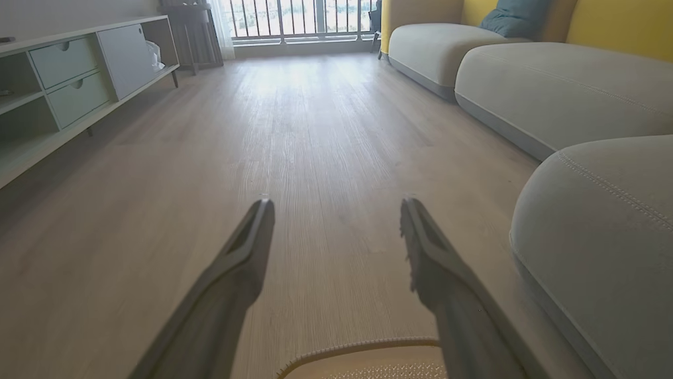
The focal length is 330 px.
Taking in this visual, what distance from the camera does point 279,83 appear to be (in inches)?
86.64

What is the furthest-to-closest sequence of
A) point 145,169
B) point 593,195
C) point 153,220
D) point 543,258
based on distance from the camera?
1. point 145,169
2. point 153,220
3. point 543,258
4. point 593,195

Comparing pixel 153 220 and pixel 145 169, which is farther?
pixel 145 169

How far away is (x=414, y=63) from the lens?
78.67 inches

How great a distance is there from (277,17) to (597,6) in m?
2.556

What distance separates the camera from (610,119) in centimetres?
83.1

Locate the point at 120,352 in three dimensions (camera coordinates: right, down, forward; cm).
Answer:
(-41.5, 31.2, 63.9)

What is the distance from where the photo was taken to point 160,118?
66.85 inches

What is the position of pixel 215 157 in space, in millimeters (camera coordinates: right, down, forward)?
(-479, -128, 1297)

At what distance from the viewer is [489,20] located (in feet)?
5.786

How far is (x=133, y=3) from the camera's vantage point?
7.150ft

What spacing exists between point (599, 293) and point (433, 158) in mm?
806

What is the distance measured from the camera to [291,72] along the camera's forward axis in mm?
2458

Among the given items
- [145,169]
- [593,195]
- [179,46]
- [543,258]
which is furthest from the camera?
[179,46]

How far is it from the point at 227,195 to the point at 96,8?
1.617m

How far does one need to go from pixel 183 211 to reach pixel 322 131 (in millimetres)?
697

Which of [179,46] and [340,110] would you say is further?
[179,46]

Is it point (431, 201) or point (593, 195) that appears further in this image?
point (431, 201)

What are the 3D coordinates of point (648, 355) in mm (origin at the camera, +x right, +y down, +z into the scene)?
(401, 215, 398)

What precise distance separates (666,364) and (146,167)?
4.736 ft

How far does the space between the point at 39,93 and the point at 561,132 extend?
1.651 metres

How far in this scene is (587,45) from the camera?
1374mm

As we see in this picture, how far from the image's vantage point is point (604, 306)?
1.521 feet
